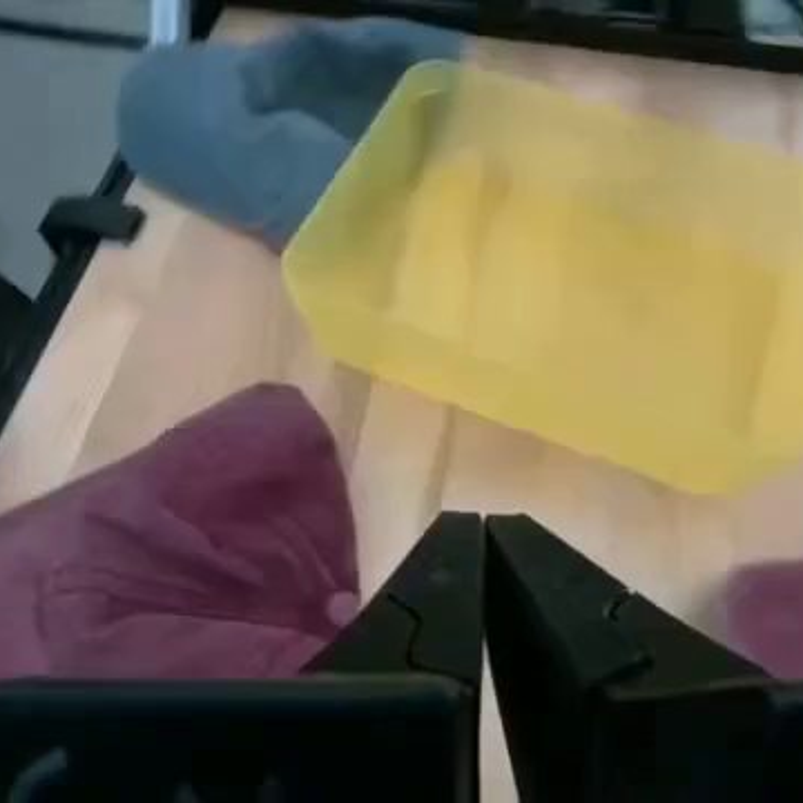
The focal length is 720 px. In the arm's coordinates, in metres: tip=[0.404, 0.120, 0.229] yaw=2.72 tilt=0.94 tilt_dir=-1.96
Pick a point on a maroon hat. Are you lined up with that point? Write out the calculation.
Maroon hat: pixel (170, 572)
Spot straight below the gripper: (451, 748)
Error right in the image ≈ -0.114 m
Error up in the image ≈ 0.059 m
Image right, in the arm's axes = (cos(yaw), sin(yaw)) = (cos(2.72), sin(2.72)) = (-0.912, 0.409)
Image up, in the arm's axes = (-sin(yaw), cos(yaw)) = (-0.409, -0.912)
Move = error right · image right + error up · image up = -0.114 · (-0.912, 0.409) + 0.059 · (-0.409, -0.912) = (0.080, -0.100) m
New position = tip + move = (0.404, 0.120) + (0.080, -0.100) = (0.484, 0.020) m
Length of the move = √(0.080² + (-0.100)²) = 0.128 m
Lined up (within 0.02 m)? 0.128 ≥ 0.02, so no
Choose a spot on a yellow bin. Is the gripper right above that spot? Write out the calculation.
Yellow bin: pixel (563, 259)
Spot straight below the gripper: (451, 748)
Error right in the image ≈ 0.073 m
Error up in the image ≈ 0.267 m
Image right, in the arm's axes = (cos(yaw), sin(yaw)) = (cos(2.72), sin(2.72)) = (-0.912, 0.409)
Image up, in the arm's axes = (-sin(yaw), cos(yaw)) = (-0.409, -0.912)
Move = error right · image right + error up · image up = 0.073 · (-0.912, 0.409) + 0.267 · (-0.409, -0.912) = (-0.176, -0.214) m
New position = tip + move = (0.404, 0.120) + (-0.176, -0.214) = (0.228, -0.094) m
Length of the move = √((-0.176)² + (-0.214)²) = 0.277 m
Lined up (within 0.02 m)? 0.277 ≥ 0.02, so no
